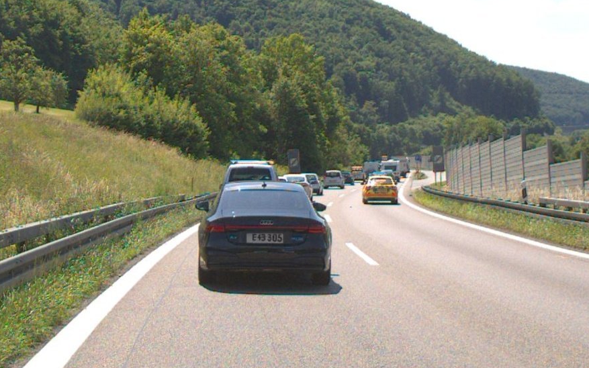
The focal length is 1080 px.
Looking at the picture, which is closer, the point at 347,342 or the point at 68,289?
the point at 347,342

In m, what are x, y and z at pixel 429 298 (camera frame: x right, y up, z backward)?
(1.71, -1.39, -14.00)

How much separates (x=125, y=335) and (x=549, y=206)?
21737 millimetres

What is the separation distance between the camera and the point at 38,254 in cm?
1185

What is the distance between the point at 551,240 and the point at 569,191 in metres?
4.74

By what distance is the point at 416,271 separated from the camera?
58.3ft

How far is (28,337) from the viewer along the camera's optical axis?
9269 millimetres

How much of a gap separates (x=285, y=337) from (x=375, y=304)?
2.85m

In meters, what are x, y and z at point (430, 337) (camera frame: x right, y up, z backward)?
(1.32, -1.42, -10.69)

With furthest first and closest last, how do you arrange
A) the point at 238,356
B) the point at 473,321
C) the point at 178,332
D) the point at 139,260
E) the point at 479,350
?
the point at 139,260 > the point at 473,321 > the point at 178,332 > the point at 479,350 > the point at 238,356

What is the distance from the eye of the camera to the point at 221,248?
563 inches

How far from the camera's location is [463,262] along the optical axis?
19.8m

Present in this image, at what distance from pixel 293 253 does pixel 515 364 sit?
539 centimetres

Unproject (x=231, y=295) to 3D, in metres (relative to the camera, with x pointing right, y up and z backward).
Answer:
(-0.81, -1.37, -13.88)

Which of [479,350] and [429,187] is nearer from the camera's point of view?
[479,350]

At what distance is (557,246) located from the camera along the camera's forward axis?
24.4 m

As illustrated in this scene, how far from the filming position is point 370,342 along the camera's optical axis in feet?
33.7

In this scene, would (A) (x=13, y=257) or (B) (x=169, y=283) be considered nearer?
(A) (x=13, y=257)

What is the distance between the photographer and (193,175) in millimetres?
68479

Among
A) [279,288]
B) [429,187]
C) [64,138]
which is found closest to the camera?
[279,288]

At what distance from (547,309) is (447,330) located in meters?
2.29

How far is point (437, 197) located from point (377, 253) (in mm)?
32933

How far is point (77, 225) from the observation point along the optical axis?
1640 cm
